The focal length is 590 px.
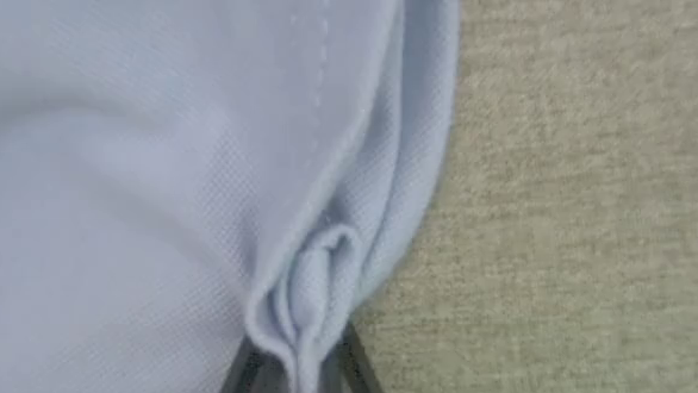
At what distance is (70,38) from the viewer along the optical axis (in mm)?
105

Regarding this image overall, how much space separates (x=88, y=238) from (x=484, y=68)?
0.075 metres

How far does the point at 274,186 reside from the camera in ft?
0.328

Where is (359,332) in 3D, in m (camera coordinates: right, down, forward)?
(0.002, 0.023, 0.097)

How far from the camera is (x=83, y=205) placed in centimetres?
10.5

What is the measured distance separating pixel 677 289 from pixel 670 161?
0.020 meters

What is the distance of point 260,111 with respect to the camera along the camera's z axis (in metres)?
0.104

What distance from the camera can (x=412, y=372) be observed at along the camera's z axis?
9.5cm

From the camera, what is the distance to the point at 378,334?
0.317 feet

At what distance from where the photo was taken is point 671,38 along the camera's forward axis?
0.102 m

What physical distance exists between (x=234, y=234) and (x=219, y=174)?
1.1 cm

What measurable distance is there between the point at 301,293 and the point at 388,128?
3.0 centimetres

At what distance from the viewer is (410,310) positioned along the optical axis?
0.317ft

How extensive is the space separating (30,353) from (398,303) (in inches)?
2.64

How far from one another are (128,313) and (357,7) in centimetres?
6.5

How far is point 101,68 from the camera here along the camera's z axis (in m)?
0.105

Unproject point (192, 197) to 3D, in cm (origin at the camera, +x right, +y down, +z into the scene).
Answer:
(-2.7, 0.0, 10.1)

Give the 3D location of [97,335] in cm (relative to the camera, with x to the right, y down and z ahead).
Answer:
(-4.4, 2.4, 9.8)
